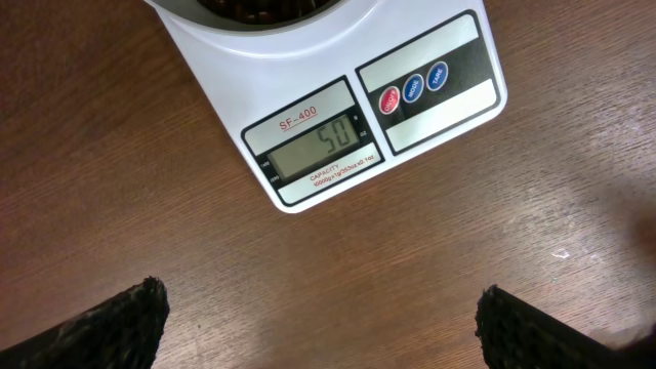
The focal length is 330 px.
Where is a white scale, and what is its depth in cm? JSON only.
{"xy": [342, 90], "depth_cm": 18.5}
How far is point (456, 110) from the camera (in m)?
0.191
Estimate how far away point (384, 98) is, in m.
0.187
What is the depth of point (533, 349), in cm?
7.5
